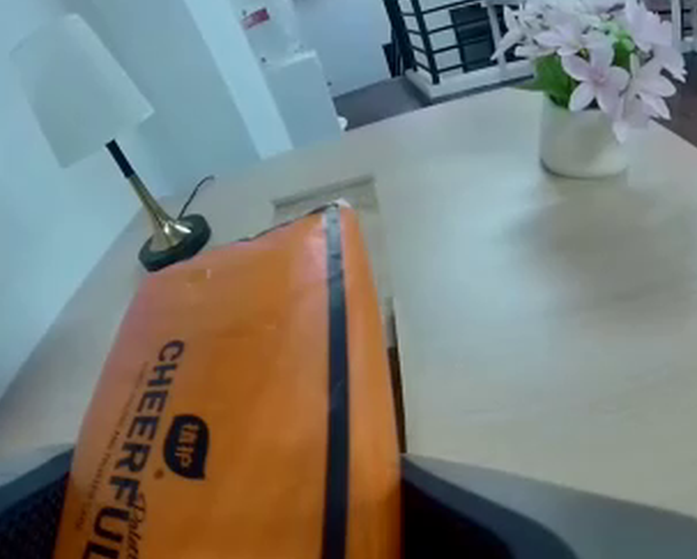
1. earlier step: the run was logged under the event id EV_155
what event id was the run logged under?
EV_155
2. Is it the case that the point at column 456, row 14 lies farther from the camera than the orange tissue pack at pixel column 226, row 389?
yep
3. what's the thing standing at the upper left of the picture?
a table lamp with a white shade
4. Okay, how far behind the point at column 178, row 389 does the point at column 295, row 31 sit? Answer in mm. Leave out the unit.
1331
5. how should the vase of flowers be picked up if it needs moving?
grip the pot, not the petals
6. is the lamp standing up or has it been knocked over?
the lamp is standing upright on its base.
